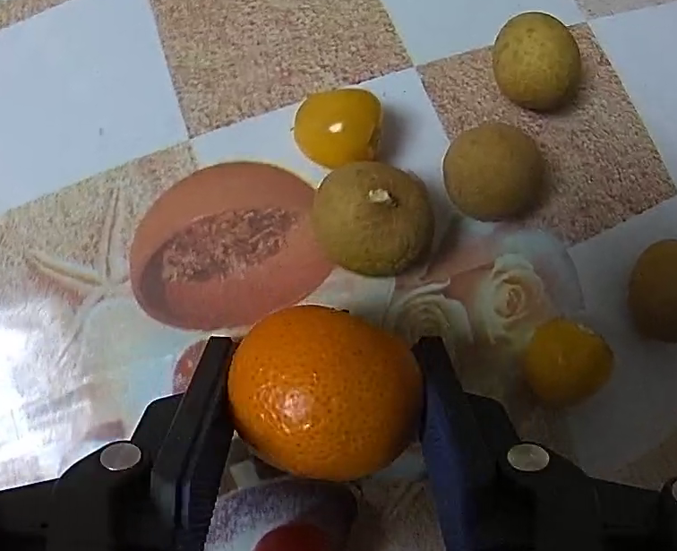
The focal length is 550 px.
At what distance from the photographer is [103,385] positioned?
12.8 cm

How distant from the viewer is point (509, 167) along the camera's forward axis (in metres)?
0.124

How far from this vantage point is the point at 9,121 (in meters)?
0.136

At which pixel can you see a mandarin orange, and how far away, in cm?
[325, 390], 9.3 cm

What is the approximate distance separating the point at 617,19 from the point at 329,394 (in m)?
0.158

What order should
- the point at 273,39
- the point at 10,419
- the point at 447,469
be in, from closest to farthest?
the point at 447,469
the point at 10,419
the point at 273,39

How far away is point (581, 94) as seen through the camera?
0.496ft

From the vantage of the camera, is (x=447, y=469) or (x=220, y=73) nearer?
(x=447, y=469)

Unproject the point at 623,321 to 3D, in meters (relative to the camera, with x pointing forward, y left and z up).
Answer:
(0.141, -0.080, -0.015)

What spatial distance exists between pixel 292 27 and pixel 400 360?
102 millimetres

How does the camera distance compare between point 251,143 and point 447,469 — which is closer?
point 447,469

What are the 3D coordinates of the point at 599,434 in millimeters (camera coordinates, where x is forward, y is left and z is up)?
(135, -71, -45)

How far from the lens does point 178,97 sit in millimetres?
141

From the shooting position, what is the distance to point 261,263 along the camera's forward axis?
13.6 cm

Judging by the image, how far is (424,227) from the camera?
0.119 m

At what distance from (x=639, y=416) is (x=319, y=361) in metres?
0.101

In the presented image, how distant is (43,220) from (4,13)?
0.077 metres

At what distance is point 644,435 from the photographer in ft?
0.446
